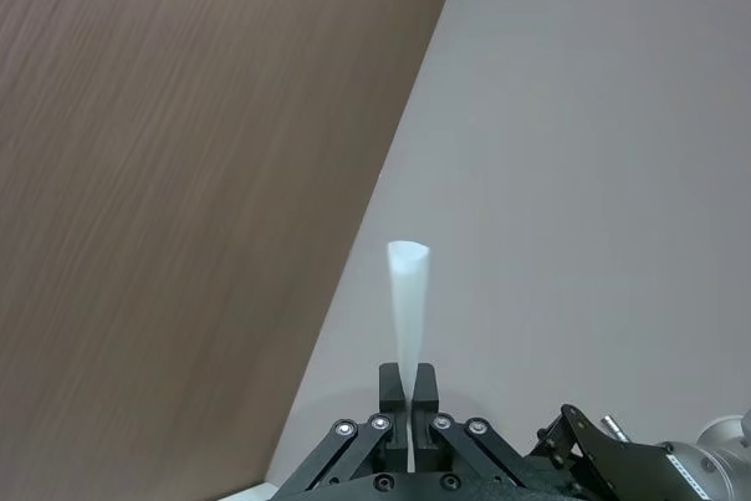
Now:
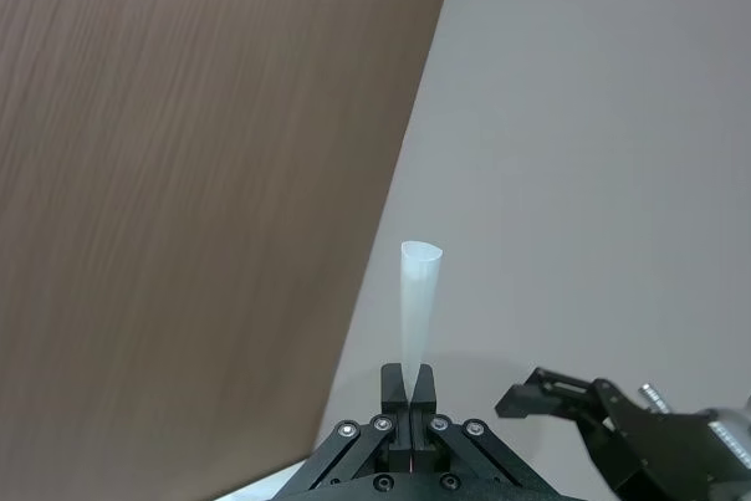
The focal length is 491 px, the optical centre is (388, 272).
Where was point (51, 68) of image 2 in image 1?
[46, 58]
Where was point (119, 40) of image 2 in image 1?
[118, 39]
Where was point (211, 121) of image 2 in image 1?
[199, 129]
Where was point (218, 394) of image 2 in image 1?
[174, 408]
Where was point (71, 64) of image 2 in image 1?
[67, 55]
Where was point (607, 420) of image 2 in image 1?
[575, 445]
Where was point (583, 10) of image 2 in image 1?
[560, 65]
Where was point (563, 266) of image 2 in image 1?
[528, 303]
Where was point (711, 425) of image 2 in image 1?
[668, 457]
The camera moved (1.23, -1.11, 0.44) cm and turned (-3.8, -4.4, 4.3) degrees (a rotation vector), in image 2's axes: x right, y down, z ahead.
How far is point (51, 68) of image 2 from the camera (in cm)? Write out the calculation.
In image 1: (46, 58)
Lens distortion: small
Corrected for the turn = (46, 58) rotated by (3.8, 4.4, -4.3) degrees = (75, 55)
Parallax in x = 75 - 51 = 24 px
Pixels from centre = 75 - 388 = -313 px
Depth = (focal length · move right - pixels from centre · move ahead) / parallax = (491 · 1.23 - (-313) · 0.44) / 24 = (603.93 - (-137.72)) / 24 = 741.65 / 24 = 30.9 cm
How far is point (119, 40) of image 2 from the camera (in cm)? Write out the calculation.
In image 1: (118, 39)
Lens distortion: small
Corrected for the turn = (118, 39) rotated by (3.8, 4.4, -4.3) degrees = (140, 28)
Parallax in x = 140 - 119 = 21 px
Pixels from centre = 140 - 388 = -248 px
Depth = (focal length · move right - pixels from centre · move ahead) / parallax = (491 · 1.23 - (-248) · 0.44) / 21 = (603.93 - (-109.12)) / 21 = 713.05 / 21 = 34.0 cm
